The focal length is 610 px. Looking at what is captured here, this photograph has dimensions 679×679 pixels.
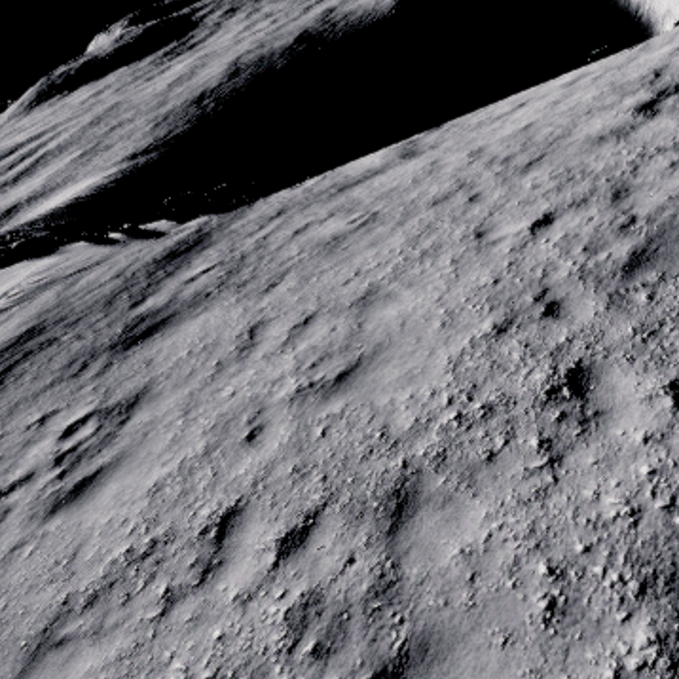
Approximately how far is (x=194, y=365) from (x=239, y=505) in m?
3.81

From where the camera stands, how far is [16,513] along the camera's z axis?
9.22 metres

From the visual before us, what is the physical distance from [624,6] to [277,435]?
81787mm

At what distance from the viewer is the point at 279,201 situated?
52.4 ft

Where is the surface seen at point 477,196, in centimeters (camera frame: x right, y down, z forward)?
(254, -264, 1076)

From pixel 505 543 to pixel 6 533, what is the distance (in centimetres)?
705

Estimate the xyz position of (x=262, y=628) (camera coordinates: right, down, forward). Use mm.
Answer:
(-656, 2561, 5702)

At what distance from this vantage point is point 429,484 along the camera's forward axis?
19.9 ft

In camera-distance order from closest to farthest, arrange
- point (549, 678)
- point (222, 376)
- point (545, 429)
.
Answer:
point (549, 678) < point (545, 429) < point (222, 376)

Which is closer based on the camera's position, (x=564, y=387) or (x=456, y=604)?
(x=456, y=604)

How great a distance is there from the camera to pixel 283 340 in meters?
9.71

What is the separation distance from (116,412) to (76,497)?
5.85ft

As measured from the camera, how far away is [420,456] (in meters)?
6.43

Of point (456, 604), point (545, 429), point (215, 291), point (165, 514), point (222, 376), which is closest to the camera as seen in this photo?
point (456, 604)

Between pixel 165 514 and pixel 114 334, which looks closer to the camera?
pixel 165 514

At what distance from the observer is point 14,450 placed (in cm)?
1086

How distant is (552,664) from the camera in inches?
170

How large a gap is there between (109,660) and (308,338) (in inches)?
187

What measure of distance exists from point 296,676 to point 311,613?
1.68ft

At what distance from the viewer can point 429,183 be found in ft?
40.1

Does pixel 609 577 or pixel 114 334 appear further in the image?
pixel 114 334

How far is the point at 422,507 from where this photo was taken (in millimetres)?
5900

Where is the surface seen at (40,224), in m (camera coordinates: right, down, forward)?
(-26.41, -10.50, 55.86)
